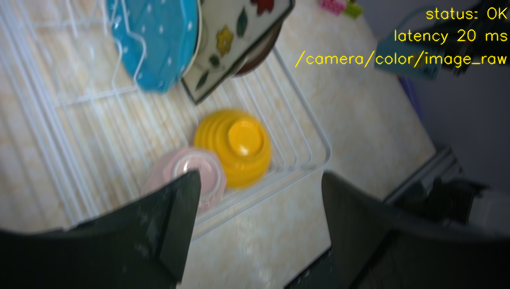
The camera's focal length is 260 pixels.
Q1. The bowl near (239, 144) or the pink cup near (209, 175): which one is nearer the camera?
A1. the pink cup

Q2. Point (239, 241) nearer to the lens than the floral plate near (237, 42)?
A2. no

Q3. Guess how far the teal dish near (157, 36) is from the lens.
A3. approximately 12.1 inches

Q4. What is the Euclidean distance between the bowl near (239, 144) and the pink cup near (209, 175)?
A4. approximately 4.1 inches

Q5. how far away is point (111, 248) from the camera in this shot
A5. approximately 2.4 inches

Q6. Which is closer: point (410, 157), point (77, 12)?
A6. point (77, 12)

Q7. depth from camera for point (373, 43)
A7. approximately 28.4 inches

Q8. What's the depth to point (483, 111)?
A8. approximately 25.7 inches

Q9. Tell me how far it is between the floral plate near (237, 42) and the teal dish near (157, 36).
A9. approximately 3.8 inches

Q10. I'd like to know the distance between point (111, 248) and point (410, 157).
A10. approximately 28.2 inches

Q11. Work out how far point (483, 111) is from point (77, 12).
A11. approximately 35.0 inches

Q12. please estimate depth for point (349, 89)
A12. approximately 24.1 inches

